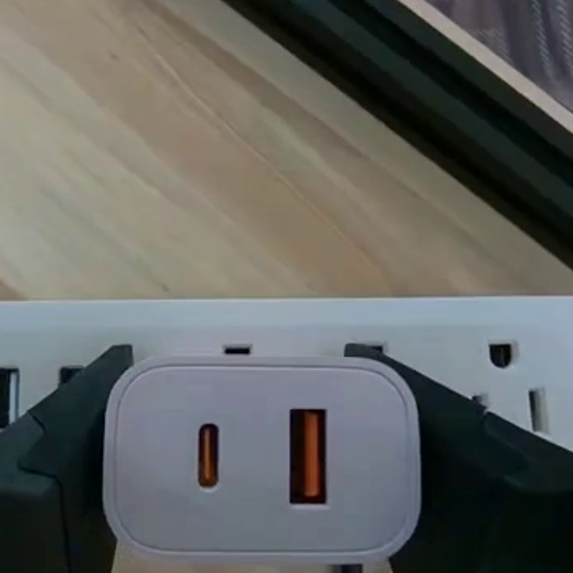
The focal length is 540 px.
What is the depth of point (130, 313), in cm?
9.8
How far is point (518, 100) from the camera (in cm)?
13.1
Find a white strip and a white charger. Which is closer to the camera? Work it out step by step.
White strip: at (303, 326), depth ~ 9.8 cm
White charger: at (261, 452), depth ~ 7.0 cm
Comparison: 7.0 < 9.8
Closer: white charger
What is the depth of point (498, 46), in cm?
13.1
